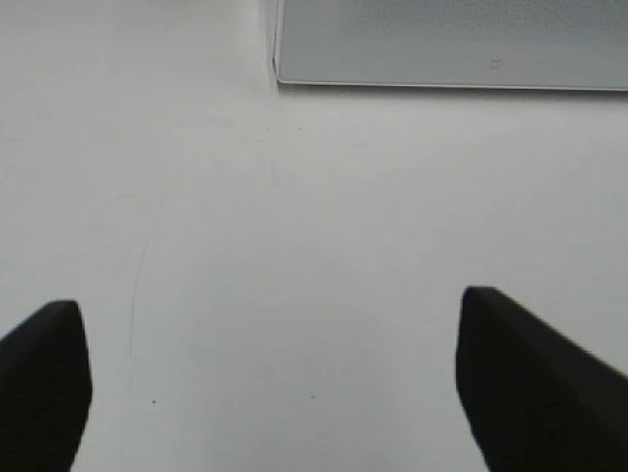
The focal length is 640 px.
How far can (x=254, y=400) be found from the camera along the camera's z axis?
37.2cm

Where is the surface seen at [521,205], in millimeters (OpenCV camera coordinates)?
(152, -23, 483)

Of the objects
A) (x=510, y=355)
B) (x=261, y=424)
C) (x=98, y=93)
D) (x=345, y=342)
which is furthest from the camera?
(x=98, y=93)

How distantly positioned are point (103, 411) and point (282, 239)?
158mm

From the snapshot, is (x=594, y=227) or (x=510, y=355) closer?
(x=510, y=355)

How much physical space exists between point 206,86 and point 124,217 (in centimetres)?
15.0

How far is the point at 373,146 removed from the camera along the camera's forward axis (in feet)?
1.658

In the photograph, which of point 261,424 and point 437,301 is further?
point 437,301

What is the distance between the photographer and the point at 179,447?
0.351 meters

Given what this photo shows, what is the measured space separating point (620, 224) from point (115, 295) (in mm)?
357

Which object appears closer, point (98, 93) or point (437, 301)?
point (437, 301)

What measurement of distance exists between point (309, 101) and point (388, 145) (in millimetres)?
78

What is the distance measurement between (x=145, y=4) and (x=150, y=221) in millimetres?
261

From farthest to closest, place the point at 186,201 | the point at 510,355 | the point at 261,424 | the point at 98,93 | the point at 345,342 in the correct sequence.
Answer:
the point at 98,93 > the point at 186,201 > the point at 345,342 > the point at 261,424 > the point at 510,355

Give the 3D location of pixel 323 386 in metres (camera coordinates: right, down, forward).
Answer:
(0.005, 0.087, 0.382)

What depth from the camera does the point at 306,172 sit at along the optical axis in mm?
481

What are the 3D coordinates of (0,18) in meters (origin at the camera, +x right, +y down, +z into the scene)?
(-0.281, -0.194, 0.554)

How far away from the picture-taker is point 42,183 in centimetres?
44.8

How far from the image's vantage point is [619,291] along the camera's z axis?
1.464ft

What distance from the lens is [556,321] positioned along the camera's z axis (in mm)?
427

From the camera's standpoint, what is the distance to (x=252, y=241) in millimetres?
437

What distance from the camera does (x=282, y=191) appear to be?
0.468 m

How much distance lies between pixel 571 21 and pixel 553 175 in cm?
11.8
